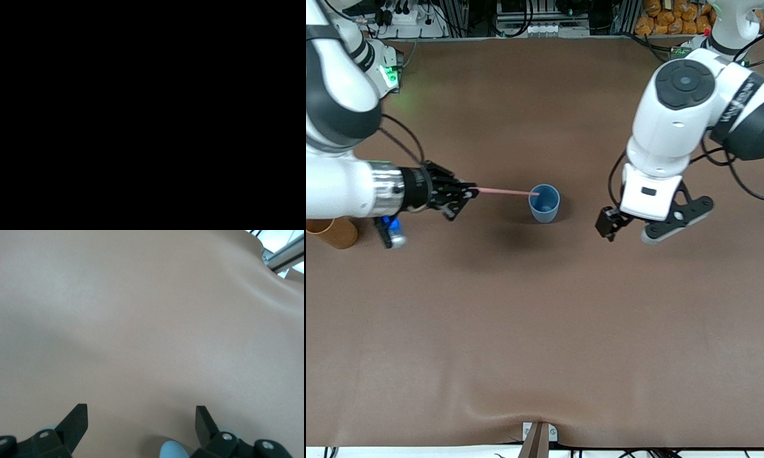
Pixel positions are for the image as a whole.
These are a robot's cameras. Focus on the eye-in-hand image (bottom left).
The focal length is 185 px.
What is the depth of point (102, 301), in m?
0.445
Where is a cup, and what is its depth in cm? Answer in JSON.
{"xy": [173, 451], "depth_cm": 40.4}
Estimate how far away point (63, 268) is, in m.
0.438
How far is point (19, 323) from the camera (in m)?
0.436
